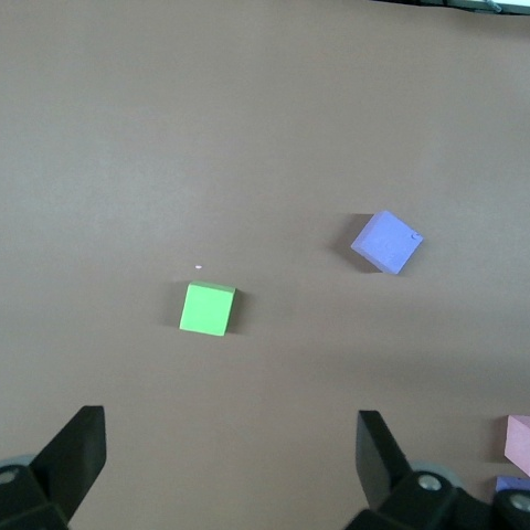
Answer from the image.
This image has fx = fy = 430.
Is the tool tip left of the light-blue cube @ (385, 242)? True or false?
true
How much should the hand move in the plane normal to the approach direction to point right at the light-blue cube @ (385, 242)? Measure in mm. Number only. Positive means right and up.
[177, 63]
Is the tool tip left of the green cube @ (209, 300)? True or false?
false
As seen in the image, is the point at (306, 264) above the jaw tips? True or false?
true
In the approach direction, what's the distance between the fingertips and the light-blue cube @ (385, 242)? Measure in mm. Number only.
407
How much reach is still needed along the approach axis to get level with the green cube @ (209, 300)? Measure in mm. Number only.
395
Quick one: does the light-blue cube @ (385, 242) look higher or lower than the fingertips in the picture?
higher
